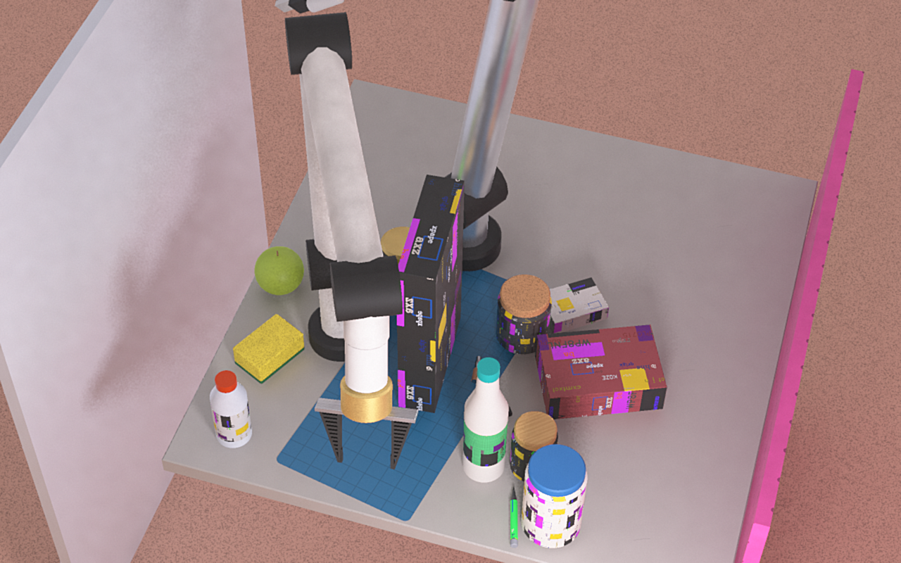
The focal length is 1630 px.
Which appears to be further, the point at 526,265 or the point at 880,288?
the point at 880,288

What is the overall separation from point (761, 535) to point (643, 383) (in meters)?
0.400

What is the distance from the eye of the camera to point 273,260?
2.472 metres

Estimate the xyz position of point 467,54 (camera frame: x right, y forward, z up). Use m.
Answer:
(0.040, 3.800, 0.530)

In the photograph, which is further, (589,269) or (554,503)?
(589,269)

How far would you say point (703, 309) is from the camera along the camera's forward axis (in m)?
2.510

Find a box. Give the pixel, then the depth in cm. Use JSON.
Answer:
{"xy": [600, 371], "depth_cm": 236.1}

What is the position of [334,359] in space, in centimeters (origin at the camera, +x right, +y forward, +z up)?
(-17.2, 242.6, -11.6)

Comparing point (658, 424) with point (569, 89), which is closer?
point (658, 424)

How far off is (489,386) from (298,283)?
0.464m

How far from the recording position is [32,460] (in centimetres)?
241.5

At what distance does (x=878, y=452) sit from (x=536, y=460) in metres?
1.171

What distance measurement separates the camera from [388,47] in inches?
150.09

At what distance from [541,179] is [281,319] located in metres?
0.523

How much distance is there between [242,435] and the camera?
2.318m

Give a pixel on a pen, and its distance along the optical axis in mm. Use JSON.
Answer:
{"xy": [514, 521], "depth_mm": 2248}

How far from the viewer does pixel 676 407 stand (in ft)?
7.840

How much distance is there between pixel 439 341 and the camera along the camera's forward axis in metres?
2.291

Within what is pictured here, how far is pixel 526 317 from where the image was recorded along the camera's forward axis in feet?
7.806
